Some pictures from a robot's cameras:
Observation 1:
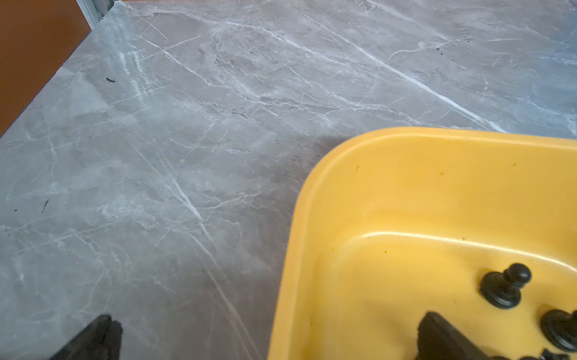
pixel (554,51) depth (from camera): 27.4 centimeters
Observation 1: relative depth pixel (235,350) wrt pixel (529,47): -12.8 centimeters
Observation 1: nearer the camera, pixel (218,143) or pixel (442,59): pixel (218,143)
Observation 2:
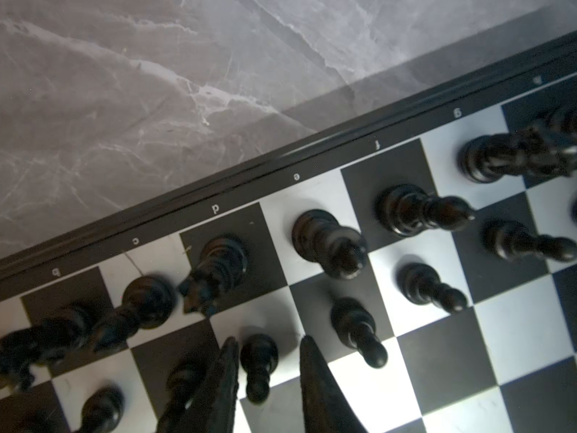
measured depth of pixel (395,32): 12.1 centimeters
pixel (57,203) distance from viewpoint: 11.1 centimeters
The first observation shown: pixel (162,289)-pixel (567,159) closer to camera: pixel (567,159)
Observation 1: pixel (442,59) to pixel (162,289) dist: 27.5 centimeters
